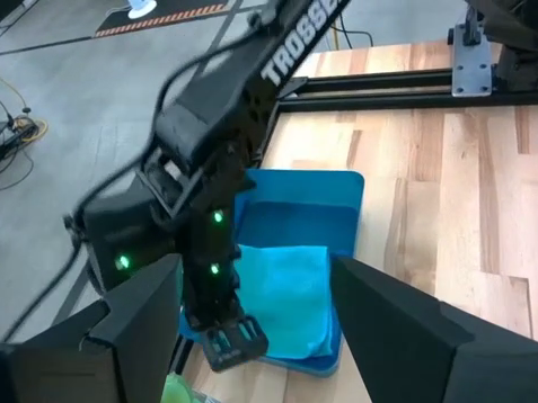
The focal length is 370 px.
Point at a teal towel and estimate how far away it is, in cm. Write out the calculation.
Location: (284, 292)
Opposite edges: (282, 247), (289, 358)
Apparent span = √((289 - 282)² + (358 - 247)²) = 111 px
True span ≈ 14.1 cm
Distance from the camera = focal length × true span / apparent span = 370 × 14.1 / 111 = 47.0 cm
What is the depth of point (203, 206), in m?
0.283
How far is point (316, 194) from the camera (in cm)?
53.6
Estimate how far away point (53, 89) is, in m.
3.192
